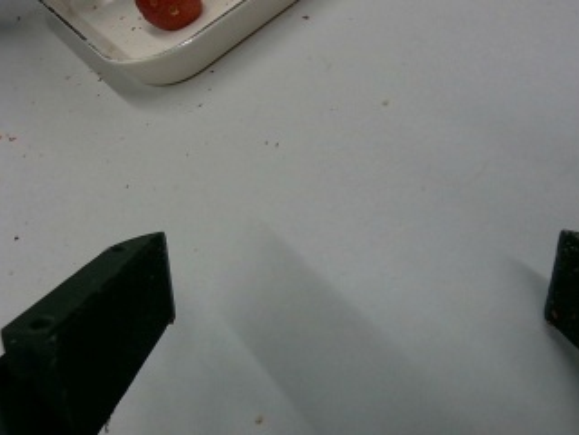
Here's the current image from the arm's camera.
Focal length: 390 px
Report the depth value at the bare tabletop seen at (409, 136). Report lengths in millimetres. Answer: Around 132 millimeters.
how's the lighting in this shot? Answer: it's rather dim and greyish, with soft shadows on the surface.
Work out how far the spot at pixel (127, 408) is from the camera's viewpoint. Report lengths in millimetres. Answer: Around 109 millimeters.
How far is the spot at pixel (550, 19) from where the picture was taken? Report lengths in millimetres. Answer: Around 143 millimeters.
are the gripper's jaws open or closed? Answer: the jaws are wide open with nothing between them.
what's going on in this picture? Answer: two dark gripper fingers hover over a pale surface dotted with crumbs, with part of a white tray holding a round reddish thing at the top.
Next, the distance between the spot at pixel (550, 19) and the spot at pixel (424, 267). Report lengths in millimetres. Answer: Around 116 millimeters.
